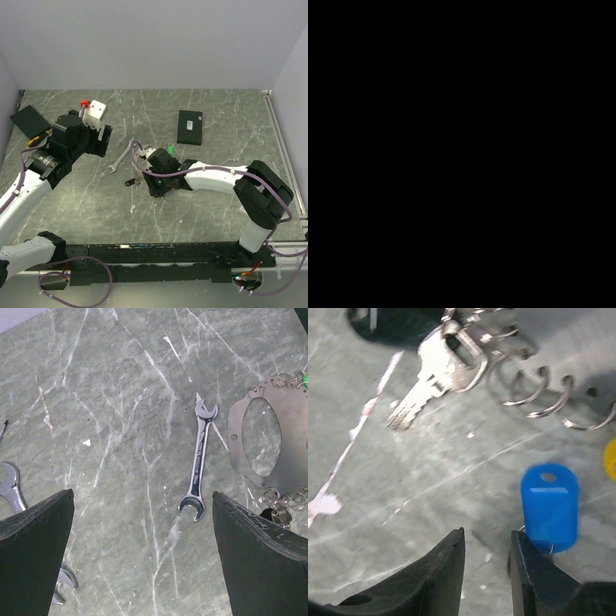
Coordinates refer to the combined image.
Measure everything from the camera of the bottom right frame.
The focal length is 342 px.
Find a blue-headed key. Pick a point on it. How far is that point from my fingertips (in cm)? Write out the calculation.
Where the fingertips would meet: at (487, 538), depth ≈ 14.9 cm
Blue-headed key: at (548, 505), depth ≈ 13.4 cm
Ahead = object depth − fingertip depth = 13.4 − 14.9 = -1.5 cm
Right of the fingertips ≈ 2.4 cm
Down from the fingertips ≈ -1.5 cm
Straight-line distance = √(ahead² + right² + down²) = √((-1.5)² + 2.4² + (-1.5)²) = 3.2 cm
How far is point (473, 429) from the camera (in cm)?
14.4
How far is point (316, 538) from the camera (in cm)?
18.1
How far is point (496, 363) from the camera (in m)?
0.133
